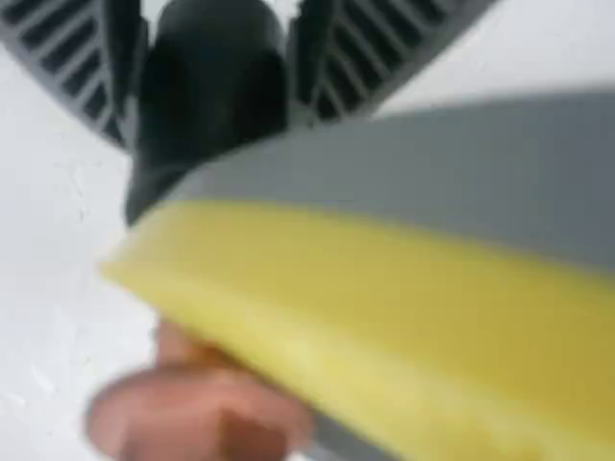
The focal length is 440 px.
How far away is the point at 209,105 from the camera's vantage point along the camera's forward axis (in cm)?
7.4

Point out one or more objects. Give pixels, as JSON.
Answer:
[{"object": "short black cylindrical sleeve", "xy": [188, 135]}]

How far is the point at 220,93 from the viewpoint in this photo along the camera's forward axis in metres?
0.074
